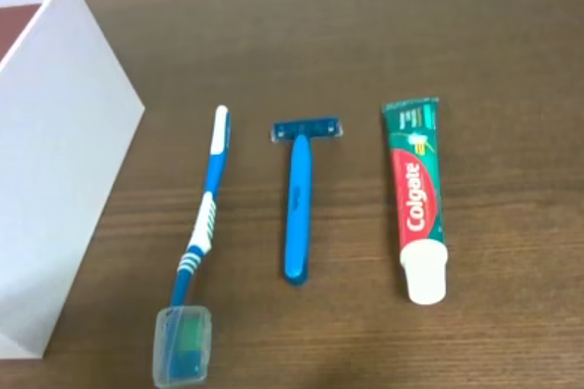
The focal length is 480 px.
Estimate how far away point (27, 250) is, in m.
0.24
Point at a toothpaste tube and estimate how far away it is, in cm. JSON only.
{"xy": [407, 115], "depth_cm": 28.4}
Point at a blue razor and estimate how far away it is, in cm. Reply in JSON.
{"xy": [296, 129], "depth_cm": 29.9}
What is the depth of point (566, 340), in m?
0.21
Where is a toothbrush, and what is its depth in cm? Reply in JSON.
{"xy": [199, 241], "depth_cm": 24.9}
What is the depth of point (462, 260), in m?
0.24
